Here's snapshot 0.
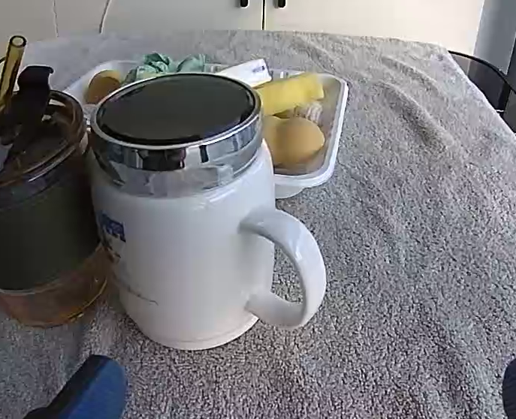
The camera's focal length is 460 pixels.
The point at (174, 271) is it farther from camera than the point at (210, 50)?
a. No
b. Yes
a
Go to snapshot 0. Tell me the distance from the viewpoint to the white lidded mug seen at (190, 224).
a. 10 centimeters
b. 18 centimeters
b
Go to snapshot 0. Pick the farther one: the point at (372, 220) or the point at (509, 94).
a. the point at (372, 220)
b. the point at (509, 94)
b
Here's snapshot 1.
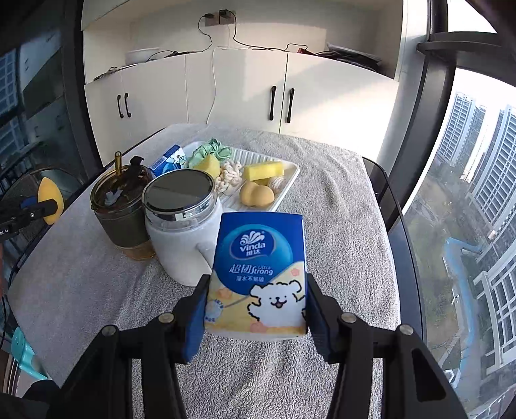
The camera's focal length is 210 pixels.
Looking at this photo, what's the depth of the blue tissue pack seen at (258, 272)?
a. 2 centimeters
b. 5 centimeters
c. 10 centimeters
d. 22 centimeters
c
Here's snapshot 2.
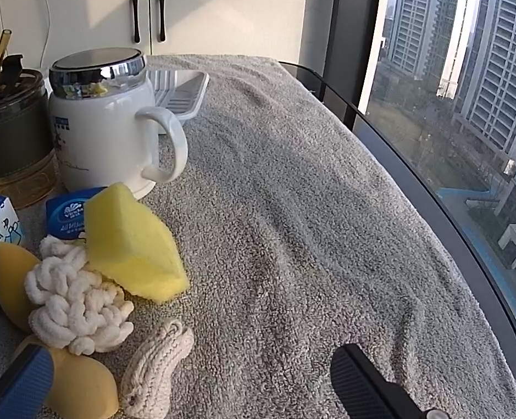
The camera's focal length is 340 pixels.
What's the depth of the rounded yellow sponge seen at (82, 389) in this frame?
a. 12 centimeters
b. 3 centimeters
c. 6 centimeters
a
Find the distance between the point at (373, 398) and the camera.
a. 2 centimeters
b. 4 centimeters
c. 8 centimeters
c
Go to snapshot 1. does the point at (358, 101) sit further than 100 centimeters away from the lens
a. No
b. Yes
a
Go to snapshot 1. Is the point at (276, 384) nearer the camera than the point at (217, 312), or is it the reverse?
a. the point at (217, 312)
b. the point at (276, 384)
a
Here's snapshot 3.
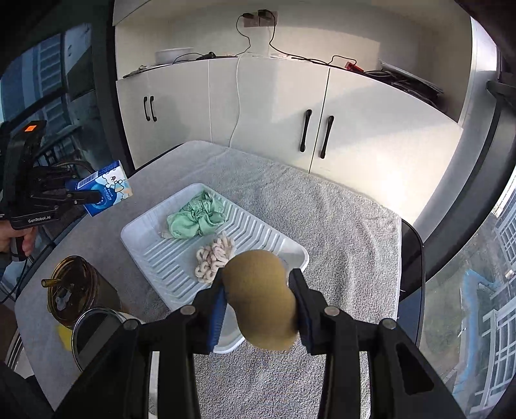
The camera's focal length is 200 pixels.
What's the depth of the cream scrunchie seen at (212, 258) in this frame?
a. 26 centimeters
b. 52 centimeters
a
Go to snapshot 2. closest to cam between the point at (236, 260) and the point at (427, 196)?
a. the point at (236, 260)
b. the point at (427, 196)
a
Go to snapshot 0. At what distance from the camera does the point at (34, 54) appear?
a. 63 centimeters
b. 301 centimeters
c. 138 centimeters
a
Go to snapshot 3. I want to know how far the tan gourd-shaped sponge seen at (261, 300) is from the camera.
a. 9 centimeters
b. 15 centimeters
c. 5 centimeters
a
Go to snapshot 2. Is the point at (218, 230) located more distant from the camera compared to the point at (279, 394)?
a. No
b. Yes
b
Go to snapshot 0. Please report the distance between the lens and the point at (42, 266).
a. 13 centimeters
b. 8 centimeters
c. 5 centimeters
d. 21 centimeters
d
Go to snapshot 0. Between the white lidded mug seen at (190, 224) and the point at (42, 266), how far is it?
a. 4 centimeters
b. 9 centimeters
b
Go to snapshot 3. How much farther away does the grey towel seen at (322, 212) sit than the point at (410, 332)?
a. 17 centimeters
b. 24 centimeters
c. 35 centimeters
a
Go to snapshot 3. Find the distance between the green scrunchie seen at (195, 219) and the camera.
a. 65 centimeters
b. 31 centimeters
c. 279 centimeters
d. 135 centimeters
b
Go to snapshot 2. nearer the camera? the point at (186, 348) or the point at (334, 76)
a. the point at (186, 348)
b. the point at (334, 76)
a
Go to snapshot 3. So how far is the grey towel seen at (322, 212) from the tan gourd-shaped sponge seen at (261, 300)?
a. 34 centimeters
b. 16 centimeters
a
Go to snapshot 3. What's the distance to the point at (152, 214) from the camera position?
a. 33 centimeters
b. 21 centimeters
a
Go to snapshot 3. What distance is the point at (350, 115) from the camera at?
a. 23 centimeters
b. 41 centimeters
b
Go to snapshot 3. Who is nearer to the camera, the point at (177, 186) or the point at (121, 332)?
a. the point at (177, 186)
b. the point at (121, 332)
b
